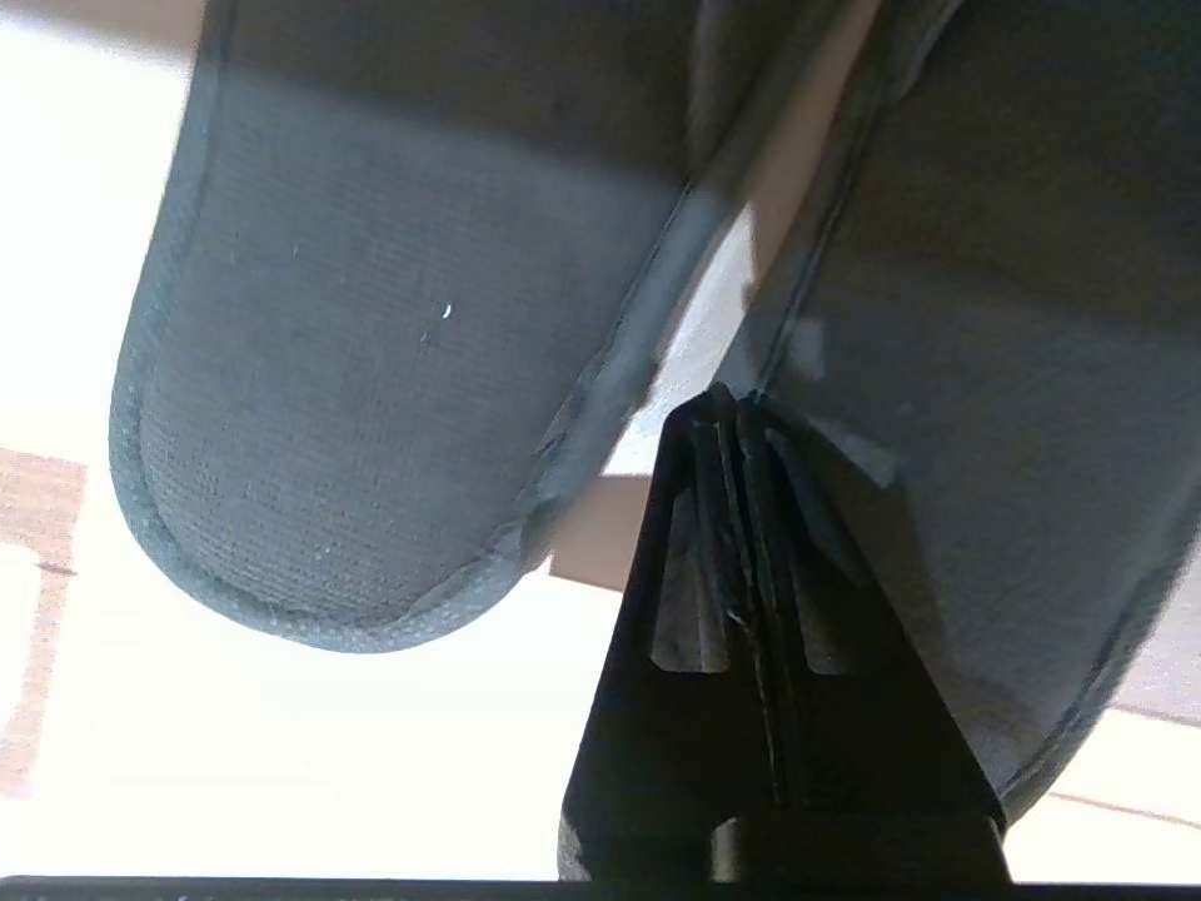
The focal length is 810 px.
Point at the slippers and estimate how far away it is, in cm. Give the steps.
Pixel: (359, 376)
Edge pixels: (158, 218), (662, 344)
Apparent size = √((662 - 158)² + (344 - 218)²) = 520 px
Real size ≈ 8.2 cm
Distance from the camera = focal length × real size / apparent size = 810 × 8.2 / 520 = 12.8 cm
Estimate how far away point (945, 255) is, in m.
0.14
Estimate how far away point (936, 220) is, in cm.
13.4
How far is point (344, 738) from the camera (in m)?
0.23
